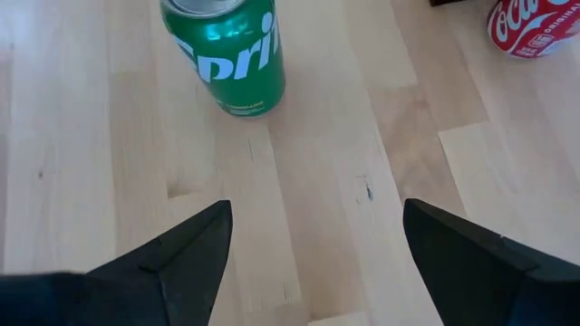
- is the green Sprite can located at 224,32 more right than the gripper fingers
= No.
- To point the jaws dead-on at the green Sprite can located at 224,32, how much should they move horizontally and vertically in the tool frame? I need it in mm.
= 46 to the left, then 66 up
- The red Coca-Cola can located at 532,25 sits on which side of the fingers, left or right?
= right
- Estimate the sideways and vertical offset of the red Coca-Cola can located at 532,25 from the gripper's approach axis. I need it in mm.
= 179 to the right, then 76 up
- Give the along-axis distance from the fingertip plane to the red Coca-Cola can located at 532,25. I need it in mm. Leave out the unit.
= 156
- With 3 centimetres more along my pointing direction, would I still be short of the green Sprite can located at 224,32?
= Yes.
